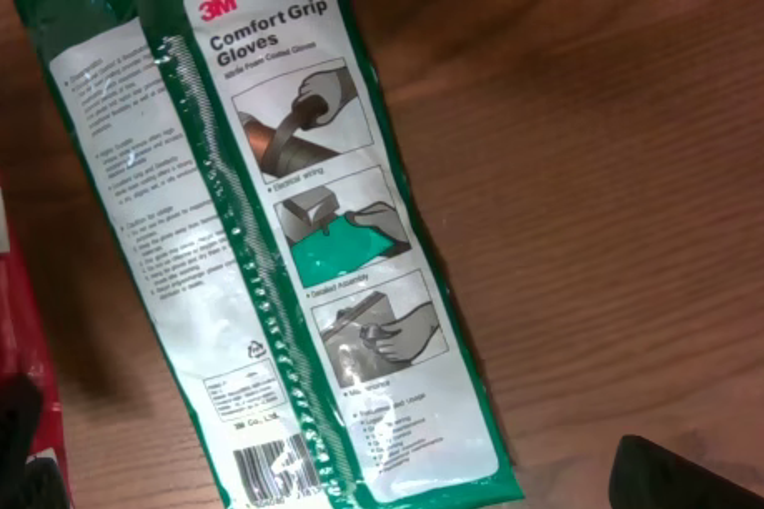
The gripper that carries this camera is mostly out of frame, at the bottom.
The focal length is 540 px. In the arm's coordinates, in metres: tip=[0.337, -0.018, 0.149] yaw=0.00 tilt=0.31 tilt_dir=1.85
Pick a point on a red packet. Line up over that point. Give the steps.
Red packet: pixel (2, 335)
Going straight down, the gripper lands at: (354, 334)
Gap right in the image ~ -0.137 m
Gap up in the image ~ 0.003 m
Image right, in the arm's axes = (cos(yaw), sin(yaw)) = (cos(0.00), sin(0.00)) = (1.000, 0.000)
Image up, in the arm's axes = (-sin(yaw), cos(yaw)) = (0.000, 1.000)
Move = gap right * image right + gap up * image up = -0.137 * (1.000, 0.000) + 0.003 * (0.000, 1.000) = (-0.137, 0.003) m
Goal = tip + move = (0.337, -0.018) + (-0.137, 0.003) = (0.200, -0.015) m
Length of the move = sqrt((-0.137)**2 + 0.003**2) = 0.137 m
Lined up already (within 0.02 m)? 0.137 >= 0.02, so no
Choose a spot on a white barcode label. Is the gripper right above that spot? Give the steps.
White barcode label: pixel (275, 466)
Going straight down, the gripper lands at: (354, 334)
Gap right in the image ~ -0.036 m
Gap up in the image ~ -0.065 m
Image right, in the arm's axes = (cos(yaw), sin(yaw)) = (cos(0.00), sin(0.00)) = (1.000, 0.000)
Image up, in the arm's axes = (-sin(yaw), cos(yaw)) = (0.000, 1.000)
Move = gap right * image right + gap up * image up = -0.036 * (1.000, 0.000) + (-0.065) * (0.000, 1.000) = (-0.036, -0.065) m
Goal = tip + move = (0.337, -0.018) + (-0.036, -0.065) = (0.301, -0.083) m
Length of the move = sqrt((-0.036)**2 + (-0.065)**2) = 0.074 m
Lined up (within 0.02 m)? 0.074 >= 0.02, so no
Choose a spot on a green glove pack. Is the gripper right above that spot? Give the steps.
Green glove pack: pixel (227, 122)
Going straight down, the gripper lands at: (354, 334)
Gap right in the image ~ -0.055 m
Gap up in the image ~ 0.089 m
Image right, in the arm's axes = (cos(yaw), sin(yaw)) = (cos(0.00), sin(0.00)) = (1.000, 0.000)
Image up, in the arm's axes = (-sin(yaw), cos(yaw)) = (0.000, 1.000)
Move = gap right * image right + gap up * image up = -0.055 * (1.000, 0.000) + 0.089 * (0.000, 1.000) = (-0.055, 0.089) m
Goal = tip + move = (0.337, -0.018) + (-0.055, 0.089) = (0.282, 0.071) m
Length of the move = sqrt((-0.055)**2 + 0.089**2) = 0.105 m
Lined up (within 0.02 m)? 0.105 >= 0.02, so no
